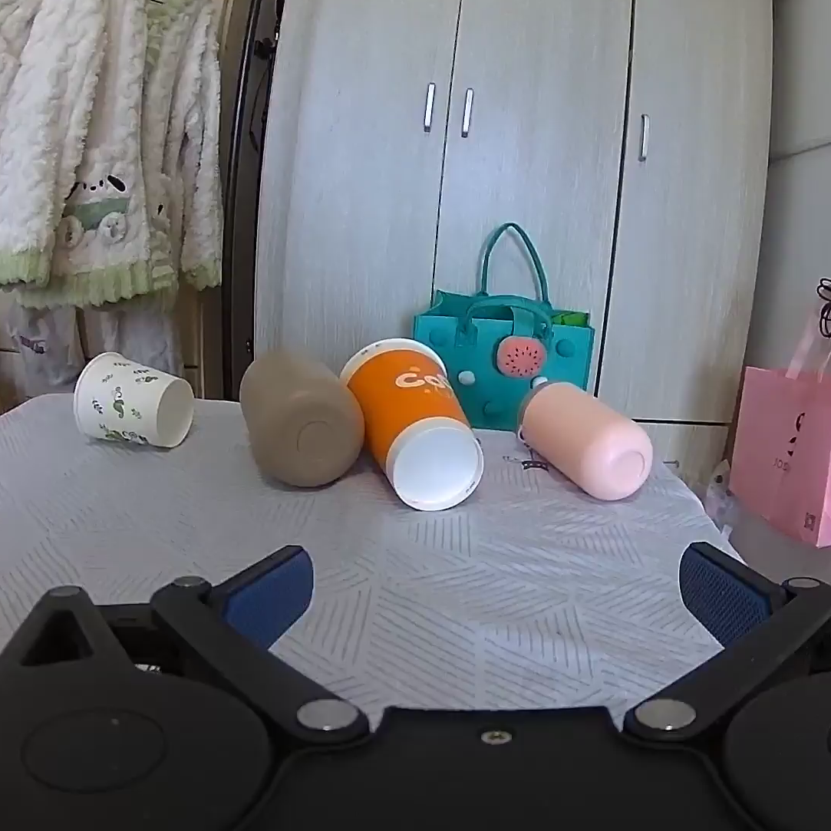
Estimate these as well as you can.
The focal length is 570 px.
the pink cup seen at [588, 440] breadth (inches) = 2.3
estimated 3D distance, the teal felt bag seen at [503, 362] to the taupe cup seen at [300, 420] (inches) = 23.3
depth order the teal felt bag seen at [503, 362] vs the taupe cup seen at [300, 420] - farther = teal felt bag
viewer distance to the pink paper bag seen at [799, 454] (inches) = 34.1
